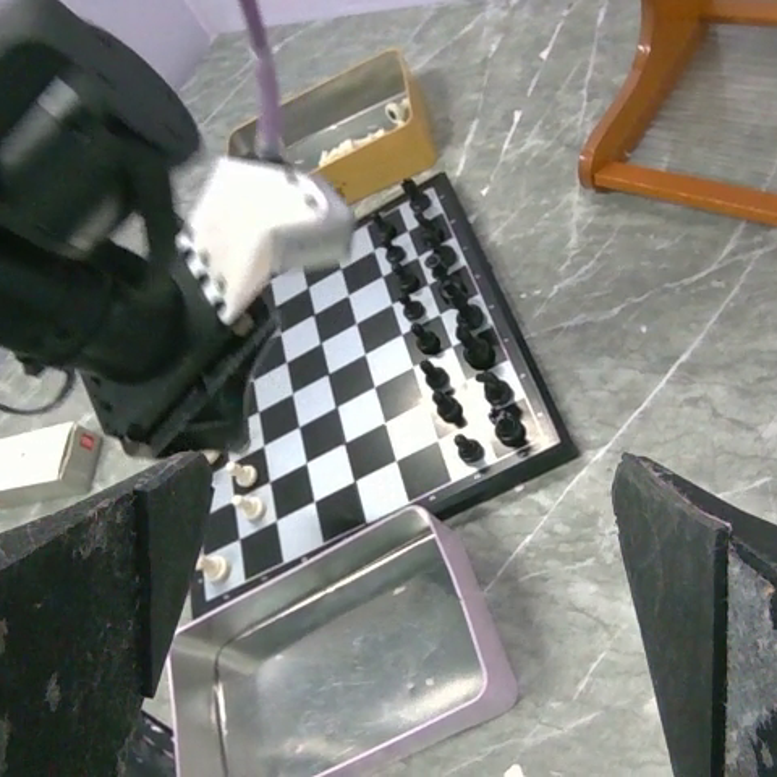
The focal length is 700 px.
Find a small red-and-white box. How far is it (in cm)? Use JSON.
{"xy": [39, 462], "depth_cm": 59.6}
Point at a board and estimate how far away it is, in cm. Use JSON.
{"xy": [350, 452], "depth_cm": 48.6}
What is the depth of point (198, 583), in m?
0.489
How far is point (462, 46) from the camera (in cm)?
67.9
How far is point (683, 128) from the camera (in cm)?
51.7
